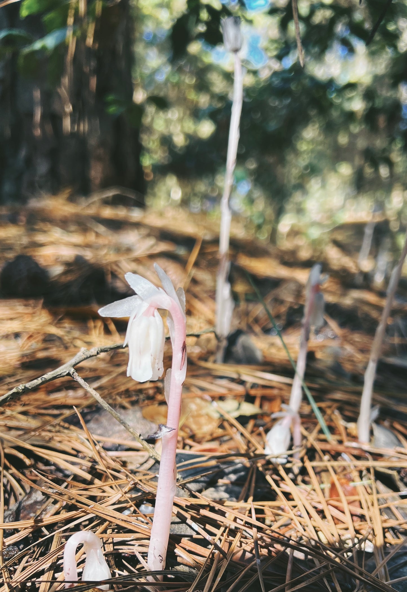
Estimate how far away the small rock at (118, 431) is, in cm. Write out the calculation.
Edges: (86, 425), (157, 426)
Actual size: about 2.5 cm
Size in pixels = sqrt((157 - 86)^2 + (426 - 425)^2) = 71 px
Focal length: about 650 px
Distance = focal length * actual size / size in pixels = 650 * 2.5 / 71 = 22.9 cm
